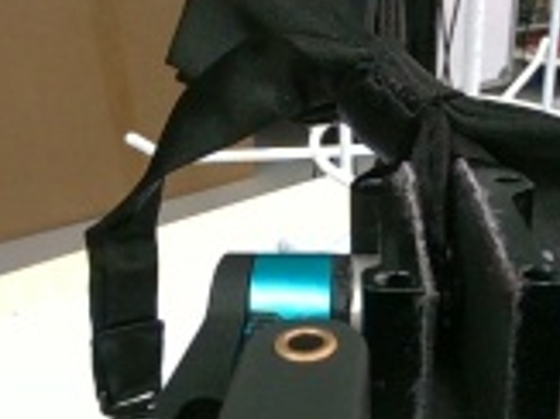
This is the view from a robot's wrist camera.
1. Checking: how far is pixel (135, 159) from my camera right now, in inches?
82.6 in
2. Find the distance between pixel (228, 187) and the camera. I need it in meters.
2.139 m
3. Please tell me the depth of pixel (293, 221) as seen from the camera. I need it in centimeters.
63.8 cm
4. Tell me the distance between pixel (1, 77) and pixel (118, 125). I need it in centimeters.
31.5 cm
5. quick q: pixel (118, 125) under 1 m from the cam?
nope
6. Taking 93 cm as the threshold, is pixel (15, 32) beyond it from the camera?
yep
